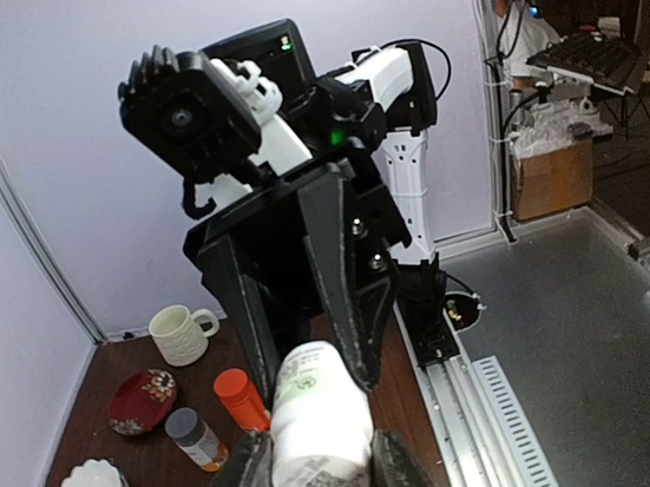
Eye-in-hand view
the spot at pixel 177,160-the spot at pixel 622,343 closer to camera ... spot at pixel 177,160
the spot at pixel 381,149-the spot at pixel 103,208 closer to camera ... spot at pixel 381,149
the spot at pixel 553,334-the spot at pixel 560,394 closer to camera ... spot at pixel 560,394
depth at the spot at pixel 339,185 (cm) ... 15.1
